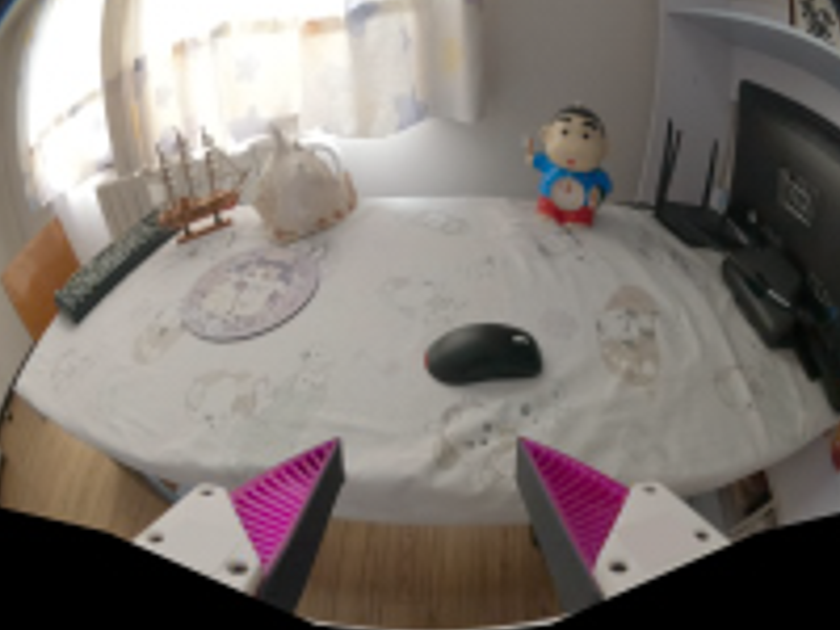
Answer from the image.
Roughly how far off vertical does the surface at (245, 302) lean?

88 degrees

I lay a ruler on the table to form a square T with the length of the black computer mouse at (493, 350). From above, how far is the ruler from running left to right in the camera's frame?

87 degrees

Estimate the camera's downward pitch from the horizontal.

42 degrees

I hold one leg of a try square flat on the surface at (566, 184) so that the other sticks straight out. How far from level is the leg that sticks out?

1 degree

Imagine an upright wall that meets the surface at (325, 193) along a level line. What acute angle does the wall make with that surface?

5 degrees

